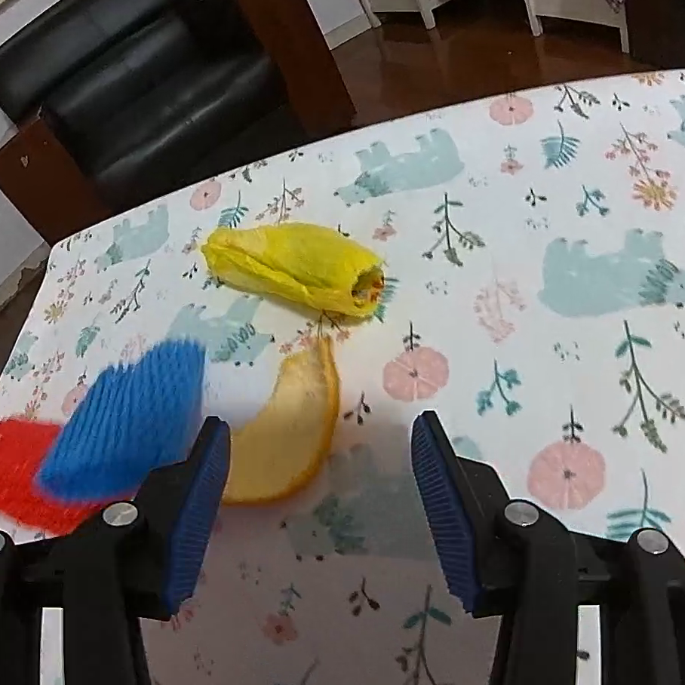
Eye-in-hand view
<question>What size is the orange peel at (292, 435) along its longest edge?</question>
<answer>6.0 cm</answer>
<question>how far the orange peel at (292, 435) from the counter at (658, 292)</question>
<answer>13.8 cm</answer>
